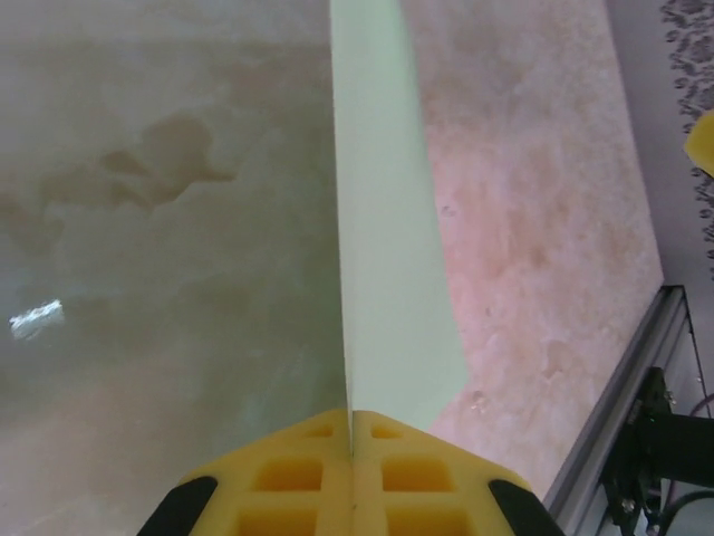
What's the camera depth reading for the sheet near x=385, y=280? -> 21.8cm
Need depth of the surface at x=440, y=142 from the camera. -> 26.3cm
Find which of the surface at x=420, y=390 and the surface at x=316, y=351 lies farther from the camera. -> the surface at x=420, y=390
